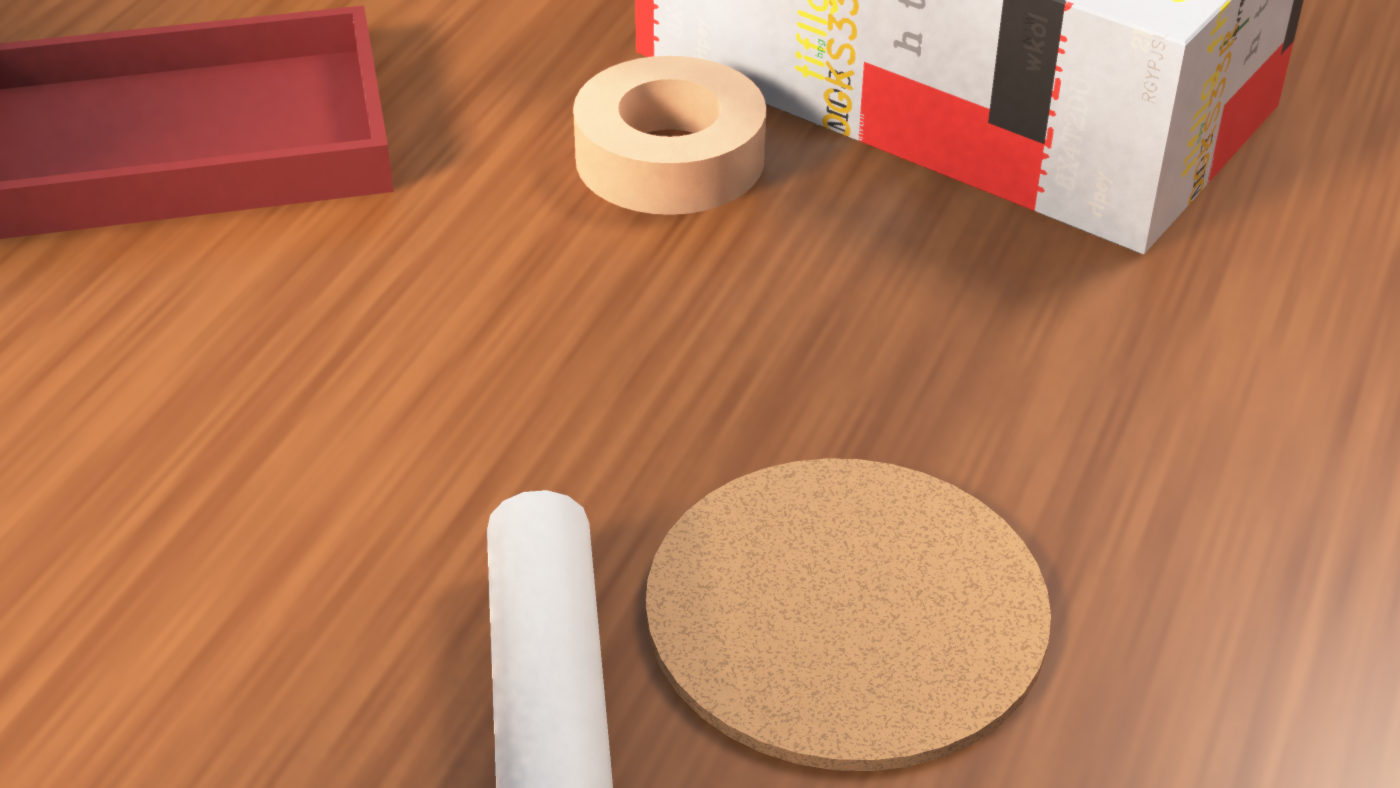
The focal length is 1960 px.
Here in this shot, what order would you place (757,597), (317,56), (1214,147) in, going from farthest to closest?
(317,56) → (1214,147) → (757,597)

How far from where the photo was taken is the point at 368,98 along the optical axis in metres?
0.613

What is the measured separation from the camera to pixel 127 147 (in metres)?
0.618

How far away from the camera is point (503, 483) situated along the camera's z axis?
1.675 ft

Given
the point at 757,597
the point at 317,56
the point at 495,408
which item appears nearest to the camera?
the point at 757,597

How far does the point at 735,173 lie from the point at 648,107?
0.045 m

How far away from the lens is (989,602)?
0.475 meters

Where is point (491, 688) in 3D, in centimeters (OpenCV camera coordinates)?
(-4.9, 6.9, 45.9)

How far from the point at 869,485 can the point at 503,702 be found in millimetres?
123

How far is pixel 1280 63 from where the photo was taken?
624mm

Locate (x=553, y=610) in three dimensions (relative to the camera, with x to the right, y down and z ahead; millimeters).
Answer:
(-33, 49, 444)

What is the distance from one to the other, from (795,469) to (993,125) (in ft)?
0.472

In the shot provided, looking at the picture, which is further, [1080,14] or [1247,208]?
[1247,208]

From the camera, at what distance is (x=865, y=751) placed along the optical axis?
441 millimetres

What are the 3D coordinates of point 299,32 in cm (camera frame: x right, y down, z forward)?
(-13.3, -12.0, 65.1)

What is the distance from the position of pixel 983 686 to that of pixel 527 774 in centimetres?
11.2

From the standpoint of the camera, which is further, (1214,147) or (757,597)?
(1214,147)

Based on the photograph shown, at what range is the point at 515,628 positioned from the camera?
44.2cm

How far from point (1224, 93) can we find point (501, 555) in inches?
10.63

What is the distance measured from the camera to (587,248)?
58.5cm

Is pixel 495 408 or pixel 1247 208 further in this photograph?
pixel 1247 208

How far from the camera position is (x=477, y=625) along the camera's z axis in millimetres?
474

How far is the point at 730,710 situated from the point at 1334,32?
14.54 inches
